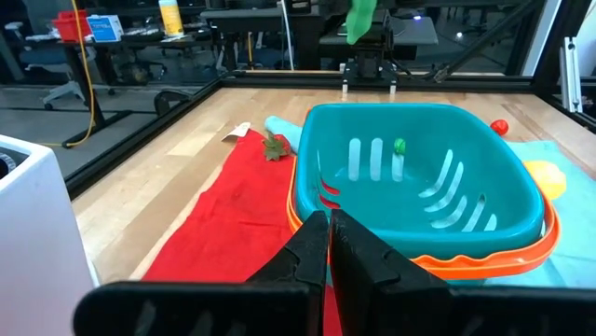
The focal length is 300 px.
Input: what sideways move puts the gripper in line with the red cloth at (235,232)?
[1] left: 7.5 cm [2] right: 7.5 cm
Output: [1]
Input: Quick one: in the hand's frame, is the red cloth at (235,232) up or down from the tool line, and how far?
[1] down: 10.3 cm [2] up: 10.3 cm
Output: [1]
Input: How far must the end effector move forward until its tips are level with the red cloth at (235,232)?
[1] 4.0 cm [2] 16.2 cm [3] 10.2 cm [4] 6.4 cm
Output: [2]
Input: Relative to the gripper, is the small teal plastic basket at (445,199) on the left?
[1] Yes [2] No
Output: [2]
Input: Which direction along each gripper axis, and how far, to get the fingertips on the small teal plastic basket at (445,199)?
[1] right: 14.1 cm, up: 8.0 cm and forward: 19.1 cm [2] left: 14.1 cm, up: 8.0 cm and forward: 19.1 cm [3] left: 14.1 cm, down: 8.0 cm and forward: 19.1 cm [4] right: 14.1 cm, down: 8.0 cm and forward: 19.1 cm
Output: [4]
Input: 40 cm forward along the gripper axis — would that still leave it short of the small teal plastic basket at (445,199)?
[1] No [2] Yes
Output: [1]
